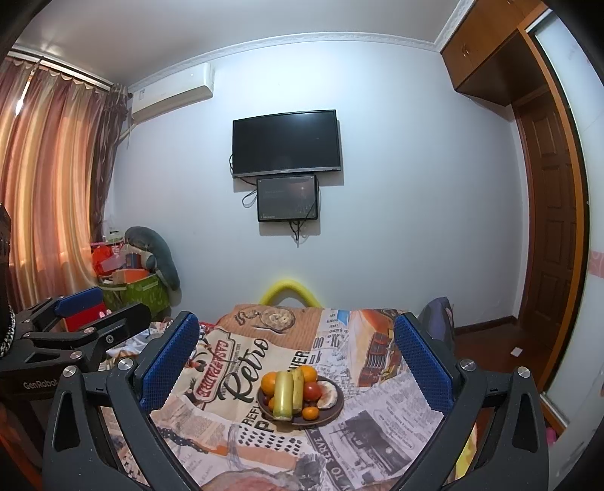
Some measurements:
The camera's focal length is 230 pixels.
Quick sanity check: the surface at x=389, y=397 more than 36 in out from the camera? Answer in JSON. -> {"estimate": false}
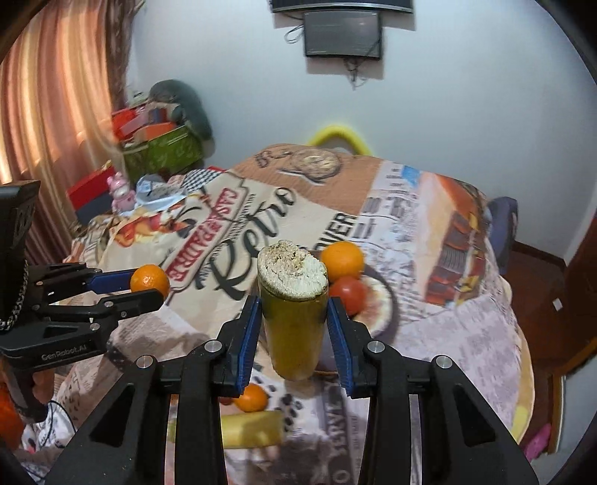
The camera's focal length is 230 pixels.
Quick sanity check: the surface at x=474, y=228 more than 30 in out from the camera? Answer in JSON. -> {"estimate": false}
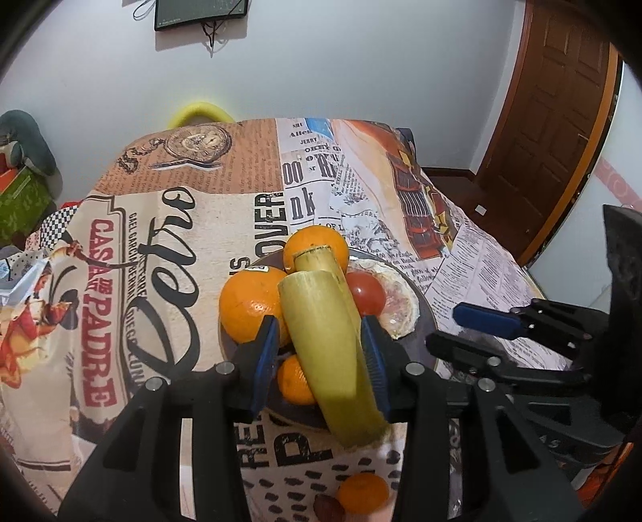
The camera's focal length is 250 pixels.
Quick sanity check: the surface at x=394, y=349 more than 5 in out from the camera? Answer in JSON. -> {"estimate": false}
